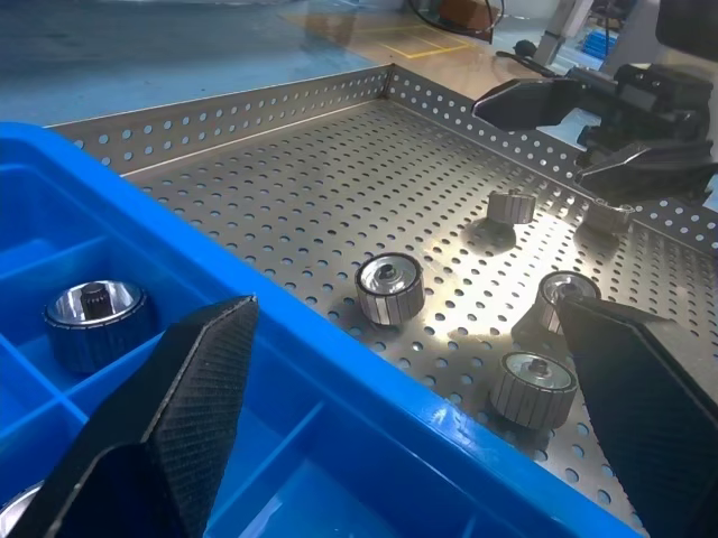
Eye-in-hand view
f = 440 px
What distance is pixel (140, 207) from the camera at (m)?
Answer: roughly 0.167 m
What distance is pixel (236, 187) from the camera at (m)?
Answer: roughly 0.304 m
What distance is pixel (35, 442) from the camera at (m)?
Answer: roughly 0.121 m
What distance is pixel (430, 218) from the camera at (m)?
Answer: roughly 0.336 m
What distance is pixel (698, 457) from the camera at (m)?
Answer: roughly 0.061 m
